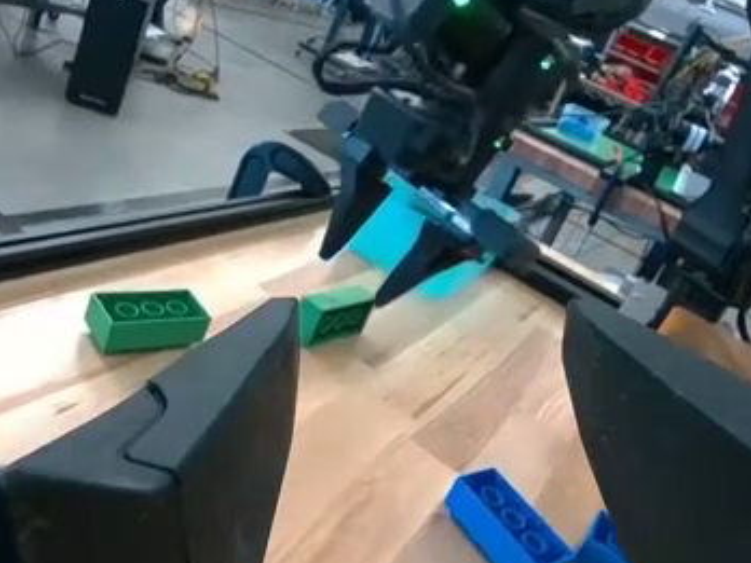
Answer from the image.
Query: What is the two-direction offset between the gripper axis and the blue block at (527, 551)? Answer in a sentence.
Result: To line the gripper up with the blue block at (527, 551) in its own frame, it should move 0.062 m right and 0.220 m down.
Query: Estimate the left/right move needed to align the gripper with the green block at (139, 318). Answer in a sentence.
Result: Laterally, the green block at (139, 318) lies away from the gripper tips by 0.150 m left.
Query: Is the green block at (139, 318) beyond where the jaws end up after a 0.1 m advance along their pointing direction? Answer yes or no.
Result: Yes
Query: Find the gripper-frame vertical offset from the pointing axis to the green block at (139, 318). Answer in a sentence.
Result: For the arm to point straight at the green block at (139, 318), its up/down shift in the gripper's own frame is 0.138 m down.
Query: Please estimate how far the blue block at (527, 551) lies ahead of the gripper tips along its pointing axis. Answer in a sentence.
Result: Only counting the approach direction, the blue block at (527, 551) is forward of the fingertip plane by 0.171 m.
